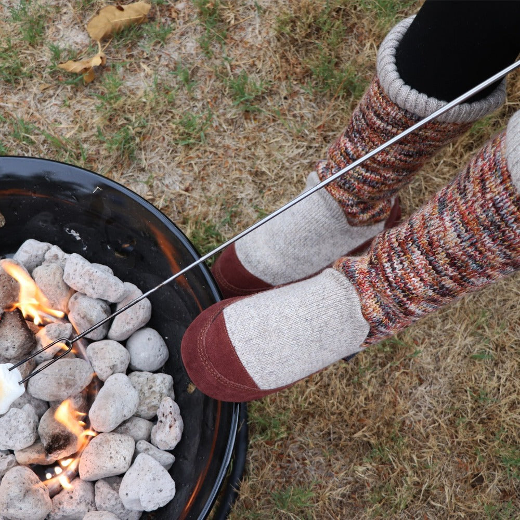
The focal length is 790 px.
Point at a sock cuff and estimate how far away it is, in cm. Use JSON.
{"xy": [421, 99], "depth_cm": 84.4}
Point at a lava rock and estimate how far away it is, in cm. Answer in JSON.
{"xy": [114, 403], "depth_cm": 91.3}
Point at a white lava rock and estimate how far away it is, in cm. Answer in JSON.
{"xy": [61, 379], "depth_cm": 92.0}
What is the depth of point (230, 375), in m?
0.860
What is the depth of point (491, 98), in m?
0.852
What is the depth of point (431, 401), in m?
1.143
